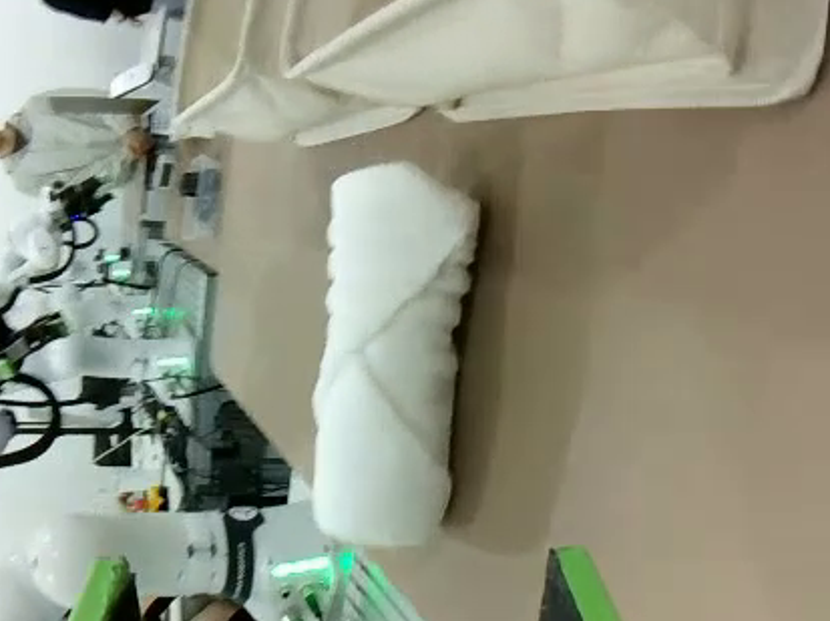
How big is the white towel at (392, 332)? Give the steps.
True size ≈ 21.5 cm
Edges: (371, 547), (410, 163)
Size in the image = √((410 - 371)² + (547 - 163)²) = 386 px
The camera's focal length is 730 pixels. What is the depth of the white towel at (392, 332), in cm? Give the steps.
Depth = focal length × true size / size in the image = 730 × 21.5 / 386 = 40.7 cm
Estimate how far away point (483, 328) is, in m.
0.410
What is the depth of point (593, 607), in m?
0.117
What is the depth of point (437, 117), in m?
0.469
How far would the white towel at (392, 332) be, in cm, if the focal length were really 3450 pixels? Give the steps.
Depth = focal length × true size / size in the image = 3450 × 21.5 / 386 = 192.2 cm
